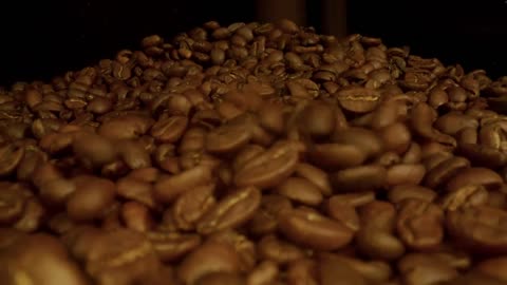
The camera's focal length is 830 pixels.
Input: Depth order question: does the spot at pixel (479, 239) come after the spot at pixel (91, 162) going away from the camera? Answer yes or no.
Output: no
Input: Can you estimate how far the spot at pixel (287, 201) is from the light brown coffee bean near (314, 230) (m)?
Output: 0.010
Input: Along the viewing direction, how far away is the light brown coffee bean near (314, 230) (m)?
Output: 0.122
